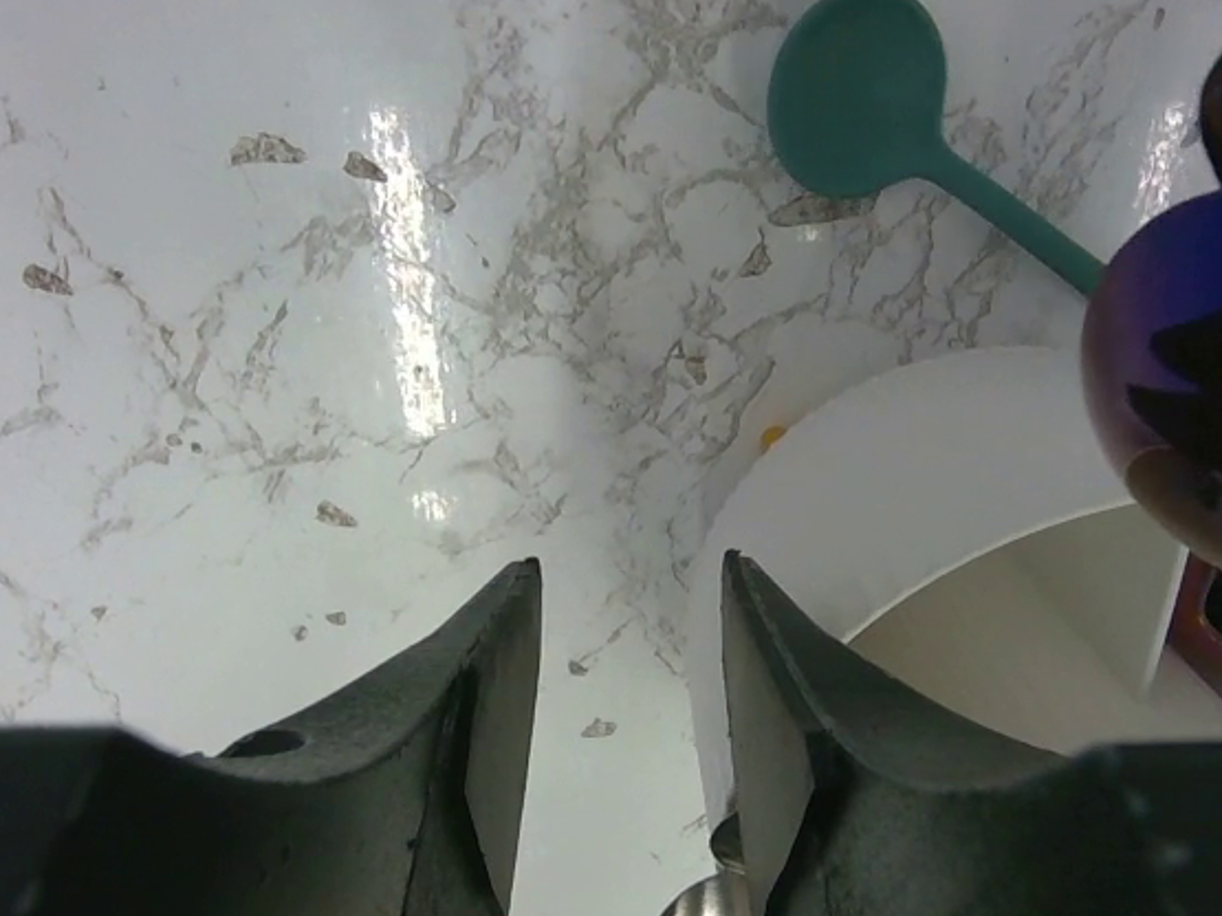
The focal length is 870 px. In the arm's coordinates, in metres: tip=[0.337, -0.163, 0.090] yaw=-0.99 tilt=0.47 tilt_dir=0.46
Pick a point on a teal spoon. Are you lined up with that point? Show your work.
Teal spoon: at (857, 84)
Spot straight below the gripper: (612, 420)
Error right in the picture ≈ 0.051 m
Error up in the picture ≈ 0.079 m
Picture right, in the arm's axes = (cos(yaw), sin(yaw)) = (cos(-0.99), sin(-0.99)) = (0.549, -0.836)
Picture up, in the arm's axes = (-sin(yaw), cos(yaw)) = (0.836, 0.549)
Move = error right × picture right + error up × picture up = 0.051 × (0.549, -0.836) + 0.079 × (0.836, 0.549) = (0.094, 0.001) m
Target = tip + move = (0.337, -0.163) + (0.094, 0.001) = (0.431, -0.162) m
Length of the move = √(0.094² + 0.001²) = 0.094 m
Lined up (within 0.02 m)? 0.094 ≥ 0.02, so no
